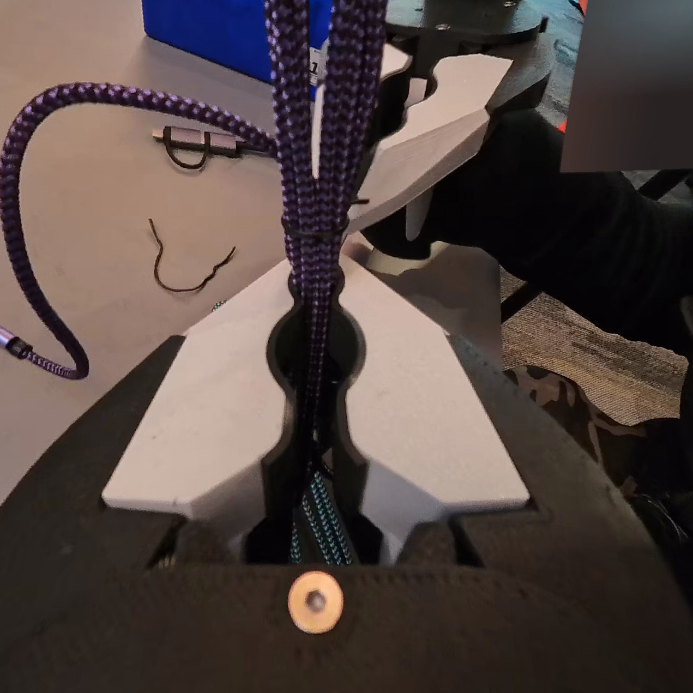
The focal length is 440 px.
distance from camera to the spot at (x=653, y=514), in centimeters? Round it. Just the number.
23
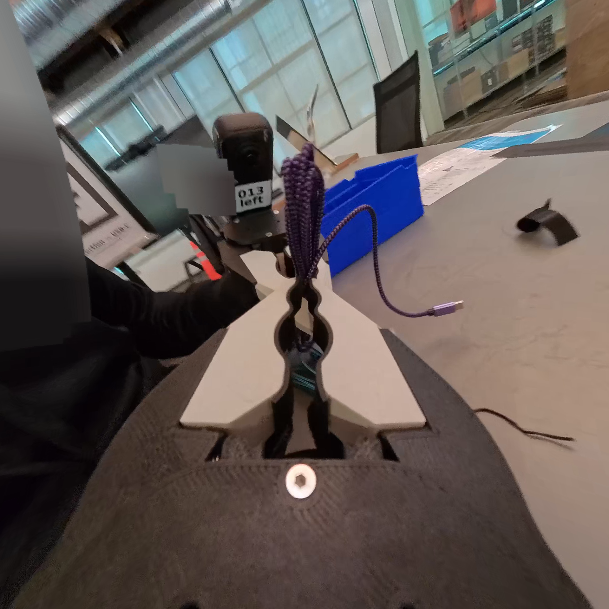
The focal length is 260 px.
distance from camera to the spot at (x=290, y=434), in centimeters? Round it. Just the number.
24
